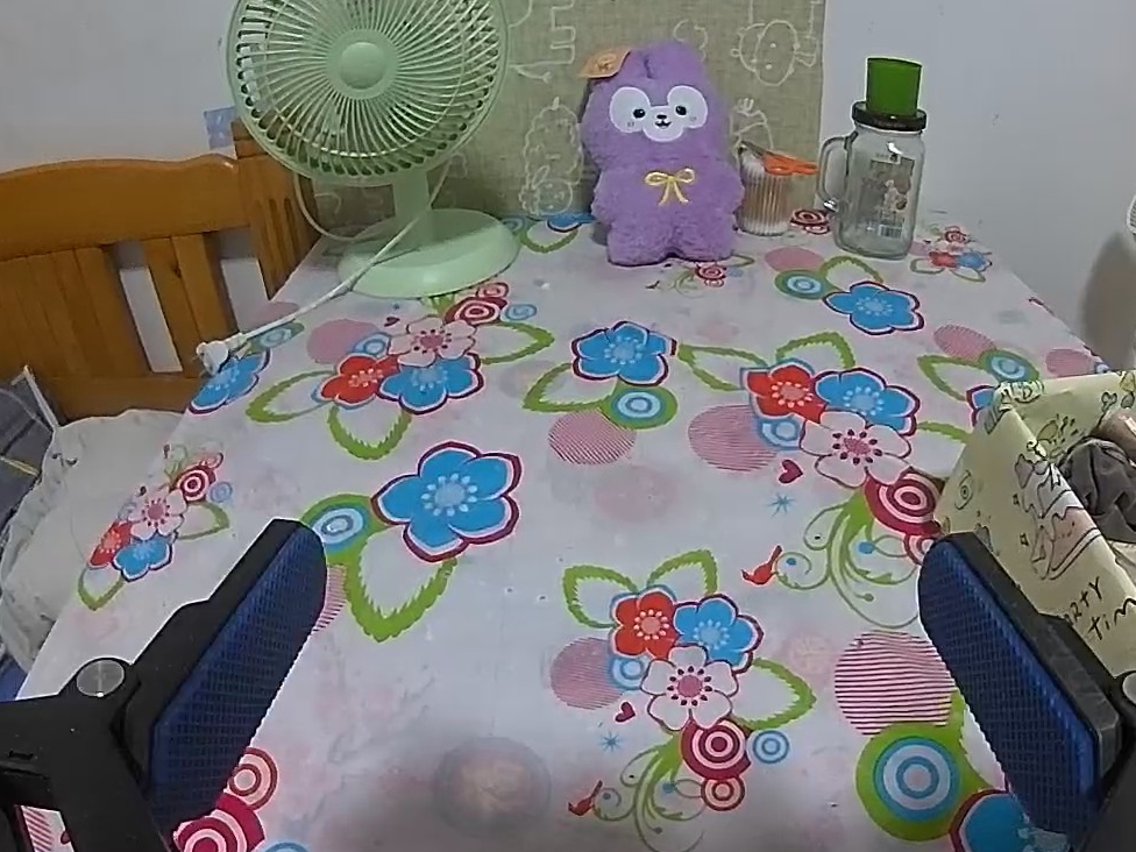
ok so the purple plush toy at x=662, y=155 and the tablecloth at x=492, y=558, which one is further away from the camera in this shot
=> the purple plush toy
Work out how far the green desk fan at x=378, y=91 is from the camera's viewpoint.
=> approximately 48.4 cm
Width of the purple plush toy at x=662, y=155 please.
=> approximately 12.9 cm
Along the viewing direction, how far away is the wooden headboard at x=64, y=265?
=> approximately 72.2 cm
